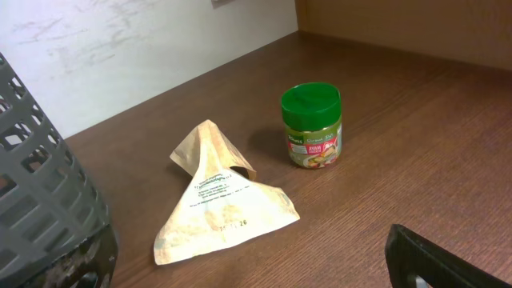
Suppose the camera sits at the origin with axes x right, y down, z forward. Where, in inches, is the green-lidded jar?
2.4, -0.8, 10.9
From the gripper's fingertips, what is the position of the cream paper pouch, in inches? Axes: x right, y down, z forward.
-1.2, 0.6, 6.0
